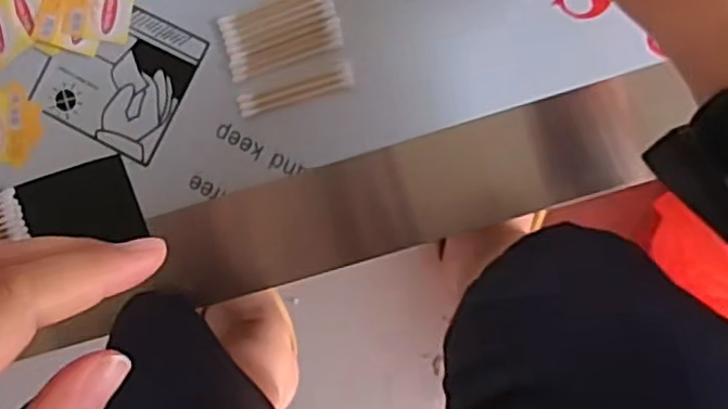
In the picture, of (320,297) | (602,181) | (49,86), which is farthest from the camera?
(320,297)

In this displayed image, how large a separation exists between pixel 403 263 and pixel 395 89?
1.662 ft

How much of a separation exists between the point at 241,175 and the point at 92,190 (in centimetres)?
9.7

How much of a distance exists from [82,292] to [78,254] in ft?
0.03

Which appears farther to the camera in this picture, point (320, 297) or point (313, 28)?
point (320, 297)

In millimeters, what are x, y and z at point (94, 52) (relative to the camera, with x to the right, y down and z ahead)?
(-173, -97, 439)

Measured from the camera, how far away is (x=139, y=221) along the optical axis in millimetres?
455

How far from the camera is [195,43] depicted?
1.453 feet

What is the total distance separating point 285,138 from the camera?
1.490 feet

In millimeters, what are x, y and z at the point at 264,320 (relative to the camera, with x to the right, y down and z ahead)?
(-86, 95, 617)

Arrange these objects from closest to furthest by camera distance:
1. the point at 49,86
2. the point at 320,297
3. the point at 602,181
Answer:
the point at 49,86 → the point at 602,181 → the point at 320,297

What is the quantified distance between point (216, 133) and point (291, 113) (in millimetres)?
49

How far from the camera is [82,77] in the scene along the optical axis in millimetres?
442

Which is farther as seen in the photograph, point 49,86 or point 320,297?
point 320,297

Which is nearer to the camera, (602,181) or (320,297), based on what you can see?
(602,181)

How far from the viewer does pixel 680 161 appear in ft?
1.26

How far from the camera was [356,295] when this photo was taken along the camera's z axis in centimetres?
93.6

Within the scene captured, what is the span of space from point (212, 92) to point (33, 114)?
12.0 cm

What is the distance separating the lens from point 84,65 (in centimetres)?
44.0

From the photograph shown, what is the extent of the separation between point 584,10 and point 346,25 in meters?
0.14

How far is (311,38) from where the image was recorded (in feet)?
1.46

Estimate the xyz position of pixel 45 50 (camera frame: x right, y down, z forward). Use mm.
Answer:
(-206, -98, 435)

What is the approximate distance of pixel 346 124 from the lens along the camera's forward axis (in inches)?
17.97
